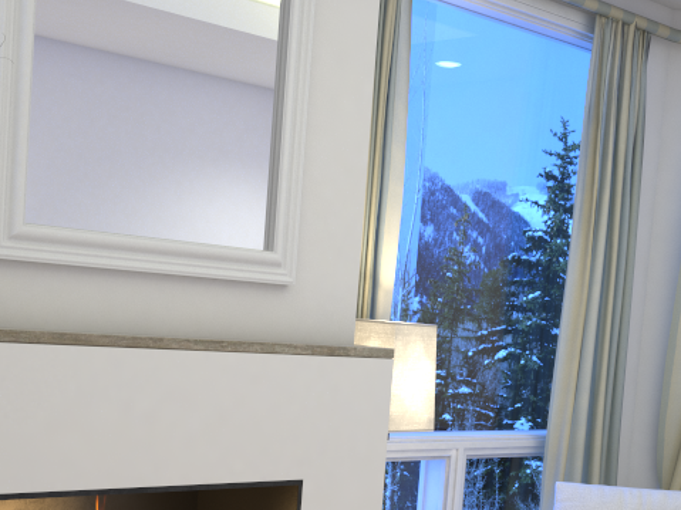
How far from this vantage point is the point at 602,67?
4671 millimetres

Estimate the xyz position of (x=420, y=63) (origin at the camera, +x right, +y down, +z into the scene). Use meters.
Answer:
(0.27, -0.63, 4.27)

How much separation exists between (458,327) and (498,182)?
542 mm

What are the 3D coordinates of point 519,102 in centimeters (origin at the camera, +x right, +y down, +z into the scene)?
(65, -54, 460)

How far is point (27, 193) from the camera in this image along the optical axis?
285 cm

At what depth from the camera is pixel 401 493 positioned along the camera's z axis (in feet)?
13.7

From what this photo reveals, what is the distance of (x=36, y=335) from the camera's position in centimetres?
276

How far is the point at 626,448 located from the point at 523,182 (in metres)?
1.19

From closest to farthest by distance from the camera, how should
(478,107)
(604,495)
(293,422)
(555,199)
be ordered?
(293,422), (604,495), (478,107), (555,199)

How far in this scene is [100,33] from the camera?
2964mm

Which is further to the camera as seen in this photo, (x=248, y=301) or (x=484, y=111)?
(x=484, y=111)

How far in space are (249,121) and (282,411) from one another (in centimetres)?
73

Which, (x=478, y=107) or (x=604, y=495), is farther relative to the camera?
(x=478, y=107)

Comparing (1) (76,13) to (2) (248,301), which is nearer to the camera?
(1) (76,13)

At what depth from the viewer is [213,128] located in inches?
125

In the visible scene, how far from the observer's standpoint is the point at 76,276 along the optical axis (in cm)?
294

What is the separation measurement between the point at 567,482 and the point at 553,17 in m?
1.65

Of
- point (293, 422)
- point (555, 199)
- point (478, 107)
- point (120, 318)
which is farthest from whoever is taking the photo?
point (555, 199)

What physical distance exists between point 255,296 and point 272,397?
269 mm

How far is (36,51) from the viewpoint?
2864 millimetres

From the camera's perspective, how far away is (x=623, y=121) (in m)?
4.75

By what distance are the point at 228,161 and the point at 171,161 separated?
0.17 m

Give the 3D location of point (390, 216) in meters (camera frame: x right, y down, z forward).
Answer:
(0.16, -0.12, 3.97)
